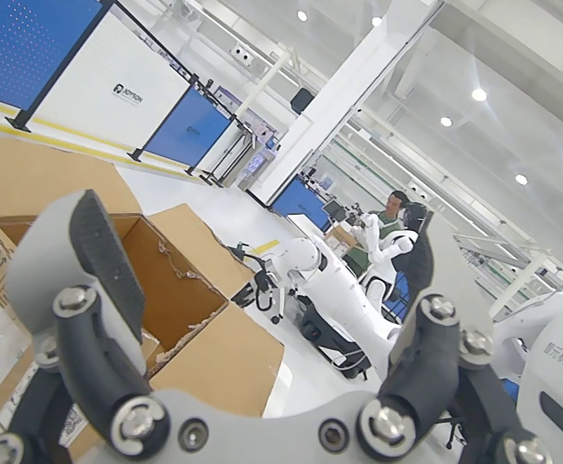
The surface at column 535, row 118 or the box @ column 221, row 345, farther from camera? Answer: surface at column 535, row 118
depth of the surface at column 471, row 134 relative to the surface at column 285, row 147, how much more
In feet, please. Digits only. Answer: 4.4
If you measured straight from the surface at column 6, row 3 to the box @ column 221, row 345 with a ruler, what would you get? In feet, please. Digits only. Answer: 7.7
